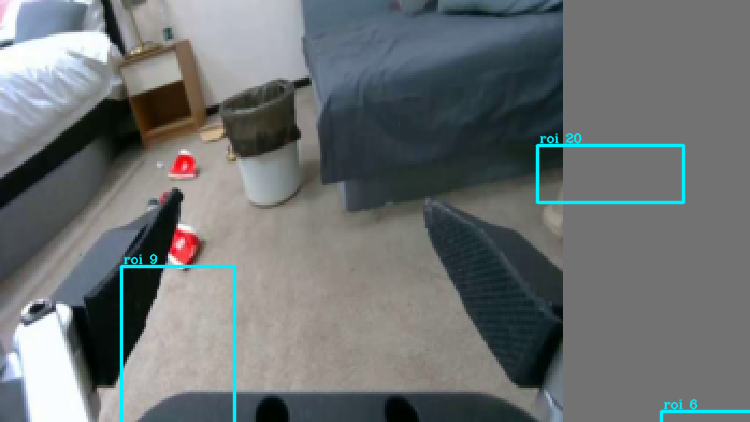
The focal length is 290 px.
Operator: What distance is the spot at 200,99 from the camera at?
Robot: 79.8 inches
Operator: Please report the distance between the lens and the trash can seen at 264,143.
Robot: 34.1 inches
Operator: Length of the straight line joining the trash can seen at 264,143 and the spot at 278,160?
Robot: 2.7 inches
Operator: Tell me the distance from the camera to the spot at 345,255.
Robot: 27.8 inches
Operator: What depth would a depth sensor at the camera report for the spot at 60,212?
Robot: 49.6 inches
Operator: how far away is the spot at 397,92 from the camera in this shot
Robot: 26.1 inches
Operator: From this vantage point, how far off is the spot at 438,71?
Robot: 25.5 inches
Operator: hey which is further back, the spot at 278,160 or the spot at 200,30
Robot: the spot at 200,30
